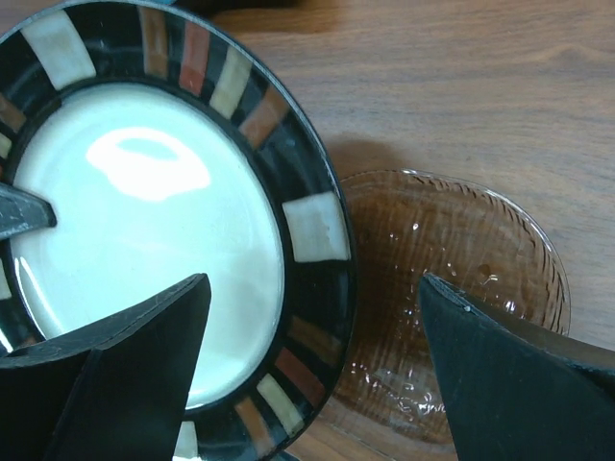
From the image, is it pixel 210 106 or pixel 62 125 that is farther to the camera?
pixel 62 125

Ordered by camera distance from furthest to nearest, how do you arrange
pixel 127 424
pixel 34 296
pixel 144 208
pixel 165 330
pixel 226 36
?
pixel 34 296
pixel 144 208
pixel 226 36
pixel 165 330
pixel 127 424

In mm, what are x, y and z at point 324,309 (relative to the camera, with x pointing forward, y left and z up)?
(149, -4, -29)

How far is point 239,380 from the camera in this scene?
17.4 centimetres

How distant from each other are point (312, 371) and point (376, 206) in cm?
10.1

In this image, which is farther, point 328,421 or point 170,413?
point 328,421

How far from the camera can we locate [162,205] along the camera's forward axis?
17.9 centimetres

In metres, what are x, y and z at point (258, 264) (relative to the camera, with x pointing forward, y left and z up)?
(0.166, 0.025, -0.012)

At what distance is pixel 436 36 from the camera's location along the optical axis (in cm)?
20.2

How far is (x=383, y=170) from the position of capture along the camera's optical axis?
0.213m

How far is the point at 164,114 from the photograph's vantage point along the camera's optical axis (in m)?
0.165

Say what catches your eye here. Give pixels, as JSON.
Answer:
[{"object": "clear brown glass dish", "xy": [461, 235]}]

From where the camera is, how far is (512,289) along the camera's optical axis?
0.179m

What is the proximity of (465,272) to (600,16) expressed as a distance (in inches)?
5.09

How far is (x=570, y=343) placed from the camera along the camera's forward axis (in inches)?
3.15

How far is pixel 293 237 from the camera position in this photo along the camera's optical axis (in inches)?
6.00

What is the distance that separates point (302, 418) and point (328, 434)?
84 mm

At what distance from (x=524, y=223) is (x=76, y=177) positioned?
22.1 cm
